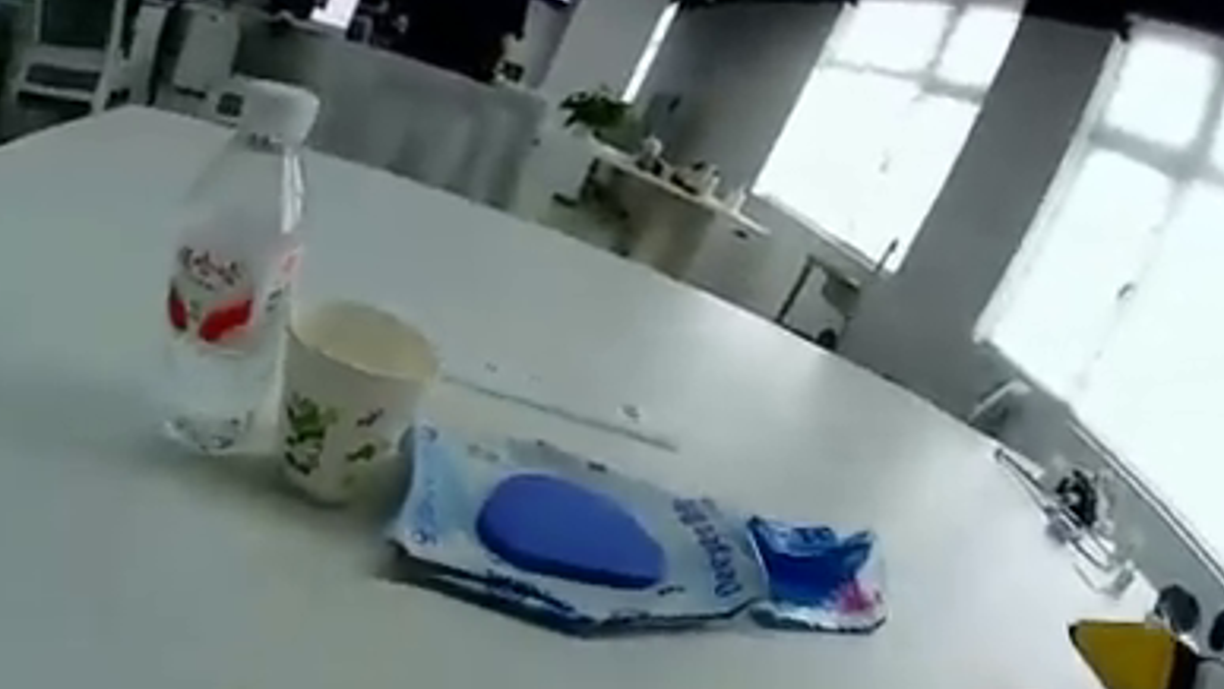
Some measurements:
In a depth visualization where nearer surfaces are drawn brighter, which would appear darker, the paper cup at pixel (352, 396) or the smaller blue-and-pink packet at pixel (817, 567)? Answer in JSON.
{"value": "the smaller blue-and-pink packet"}

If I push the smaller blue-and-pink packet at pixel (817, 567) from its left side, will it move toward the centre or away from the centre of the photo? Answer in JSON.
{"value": "away from the centre"}

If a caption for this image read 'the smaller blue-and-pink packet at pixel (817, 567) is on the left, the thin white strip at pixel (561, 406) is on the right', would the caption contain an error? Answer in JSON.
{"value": "yes"}

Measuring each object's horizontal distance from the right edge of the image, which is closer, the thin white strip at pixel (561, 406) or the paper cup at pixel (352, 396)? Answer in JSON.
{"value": "the thin white strip"}

